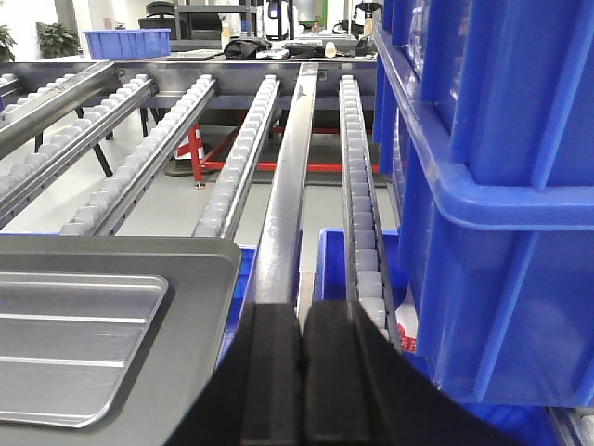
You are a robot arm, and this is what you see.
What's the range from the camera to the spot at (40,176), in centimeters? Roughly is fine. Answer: 66 centimeters
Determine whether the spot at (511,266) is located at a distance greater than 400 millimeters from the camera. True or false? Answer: False
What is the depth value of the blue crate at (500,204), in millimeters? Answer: 208 millimeters
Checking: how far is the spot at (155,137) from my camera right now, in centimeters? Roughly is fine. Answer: 75 centimeters
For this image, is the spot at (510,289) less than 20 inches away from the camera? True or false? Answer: True
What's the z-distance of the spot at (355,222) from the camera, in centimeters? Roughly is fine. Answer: 54 centimeters
